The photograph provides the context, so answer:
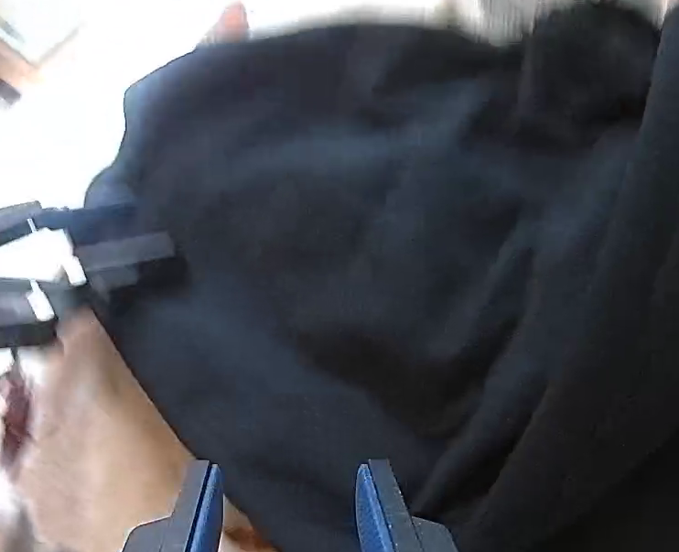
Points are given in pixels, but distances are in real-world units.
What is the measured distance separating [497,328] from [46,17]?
2275 millimetres

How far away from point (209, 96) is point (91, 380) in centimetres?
14.3

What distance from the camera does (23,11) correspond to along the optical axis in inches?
70.23

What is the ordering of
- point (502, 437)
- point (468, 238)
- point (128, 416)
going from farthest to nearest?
point (128, 416) → point (468, 238) → point (502, 437)

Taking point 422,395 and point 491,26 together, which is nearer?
point 422,395

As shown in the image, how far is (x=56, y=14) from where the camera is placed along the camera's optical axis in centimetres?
181.0

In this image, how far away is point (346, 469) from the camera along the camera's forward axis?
160 millimetres

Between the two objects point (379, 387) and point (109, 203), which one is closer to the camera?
point (379, 387)

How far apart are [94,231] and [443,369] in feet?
0.59

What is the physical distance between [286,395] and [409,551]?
103mm

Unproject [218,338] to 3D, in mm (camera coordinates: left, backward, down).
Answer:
(44, -200, 22)

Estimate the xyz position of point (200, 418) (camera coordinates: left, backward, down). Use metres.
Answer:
(0.046, -0.181, 0.048)

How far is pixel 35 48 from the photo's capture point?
6.342 feet

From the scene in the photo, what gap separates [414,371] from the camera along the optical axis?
6.62 inches

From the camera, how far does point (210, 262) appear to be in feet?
0.73

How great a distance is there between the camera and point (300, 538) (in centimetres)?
15.3

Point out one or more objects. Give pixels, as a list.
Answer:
- garment (604, 288)

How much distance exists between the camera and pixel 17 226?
0.24 metres
